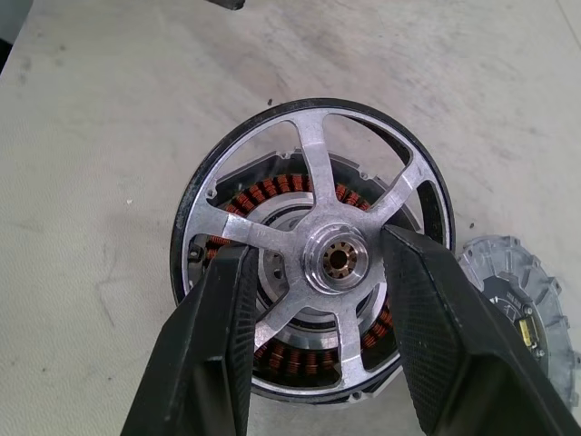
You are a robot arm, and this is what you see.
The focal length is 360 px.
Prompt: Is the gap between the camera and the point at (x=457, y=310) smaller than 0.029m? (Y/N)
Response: N.

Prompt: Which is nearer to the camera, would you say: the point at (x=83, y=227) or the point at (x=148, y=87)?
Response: The point at (x=83, y=227).

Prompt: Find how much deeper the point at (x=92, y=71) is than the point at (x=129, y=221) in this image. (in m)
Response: 0.023m.

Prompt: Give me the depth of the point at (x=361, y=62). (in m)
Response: 0.214m.

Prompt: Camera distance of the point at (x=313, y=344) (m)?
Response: 0.112m.

